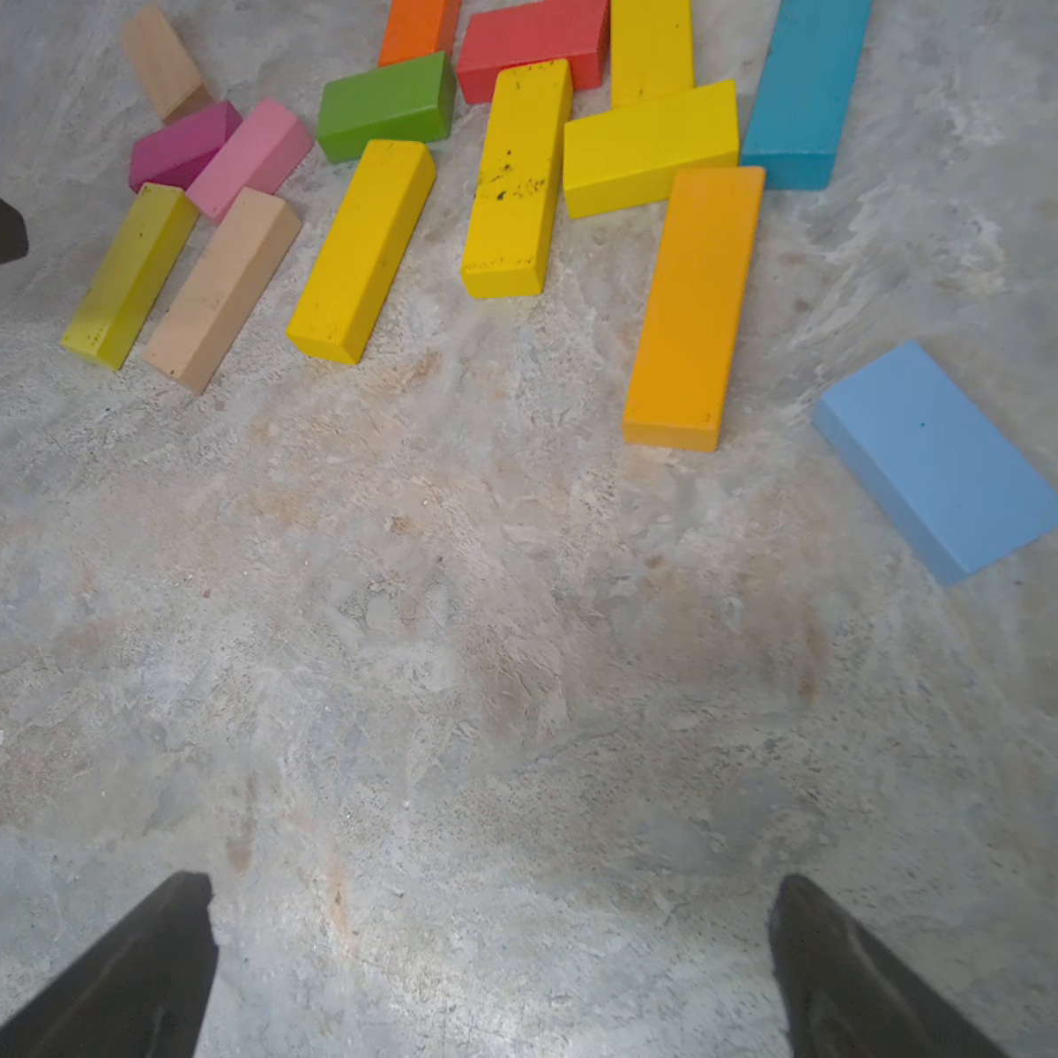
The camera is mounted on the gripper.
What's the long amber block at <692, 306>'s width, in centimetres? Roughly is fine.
3 cm

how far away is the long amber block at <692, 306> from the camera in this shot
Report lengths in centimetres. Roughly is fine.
19 cm

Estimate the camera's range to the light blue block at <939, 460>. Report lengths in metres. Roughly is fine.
0.16 m

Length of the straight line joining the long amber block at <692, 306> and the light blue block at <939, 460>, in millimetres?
83 mm

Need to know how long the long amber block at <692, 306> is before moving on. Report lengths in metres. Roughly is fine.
0.09 m

